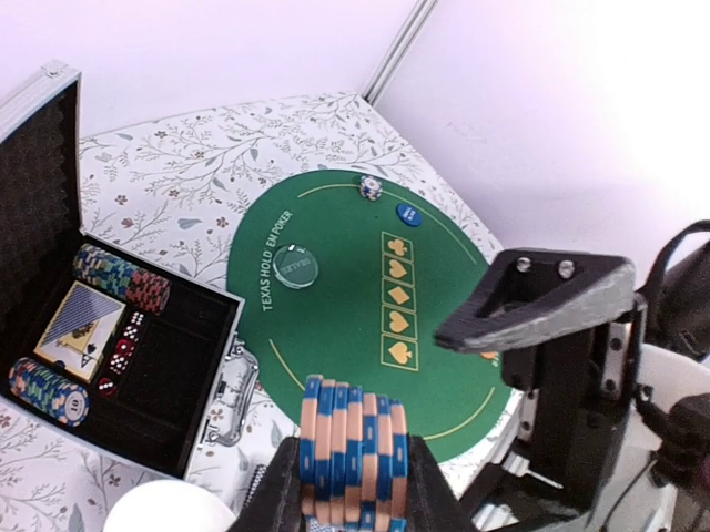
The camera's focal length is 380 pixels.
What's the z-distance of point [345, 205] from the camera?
0.596 m.
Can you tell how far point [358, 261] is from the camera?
0.545 m.
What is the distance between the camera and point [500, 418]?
0.497 m.
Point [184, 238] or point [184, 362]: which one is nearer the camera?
Point [184, 362].
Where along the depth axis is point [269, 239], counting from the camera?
0.494 m.
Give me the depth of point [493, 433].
0.477 m.
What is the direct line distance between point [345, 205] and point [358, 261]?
0.103 m.
